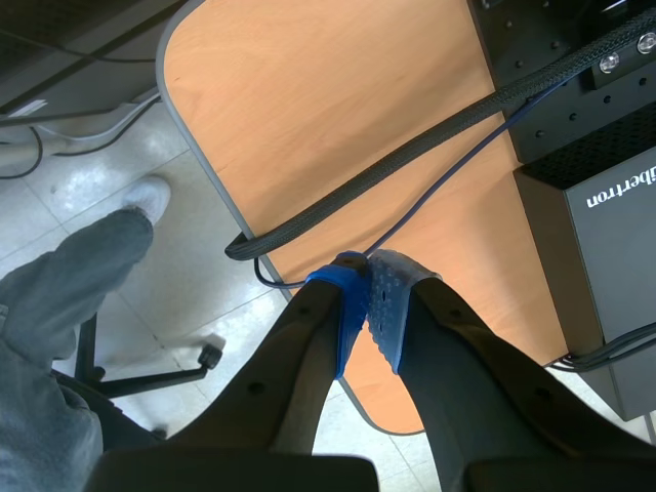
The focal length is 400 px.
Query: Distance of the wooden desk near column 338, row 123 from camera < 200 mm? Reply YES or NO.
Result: NO.
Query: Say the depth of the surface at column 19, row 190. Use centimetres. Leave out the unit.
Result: 99.4
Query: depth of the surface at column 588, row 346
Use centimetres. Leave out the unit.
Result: 37.0
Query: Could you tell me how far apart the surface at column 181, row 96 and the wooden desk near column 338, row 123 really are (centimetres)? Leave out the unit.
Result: 12.4
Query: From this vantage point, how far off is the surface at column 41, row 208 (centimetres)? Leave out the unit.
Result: 101.7
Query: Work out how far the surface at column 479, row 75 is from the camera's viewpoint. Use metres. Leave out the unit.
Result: 0.322
